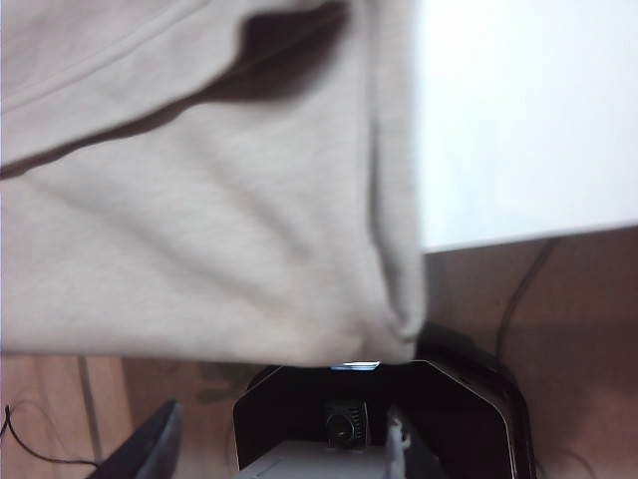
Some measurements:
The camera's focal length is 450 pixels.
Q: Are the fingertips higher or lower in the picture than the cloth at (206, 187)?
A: Lower.
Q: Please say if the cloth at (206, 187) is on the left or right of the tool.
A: Left.
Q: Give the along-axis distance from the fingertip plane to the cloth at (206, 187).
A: 6.9 cm.
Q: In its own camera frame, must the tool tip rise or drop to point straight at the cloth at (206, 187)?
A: Up.
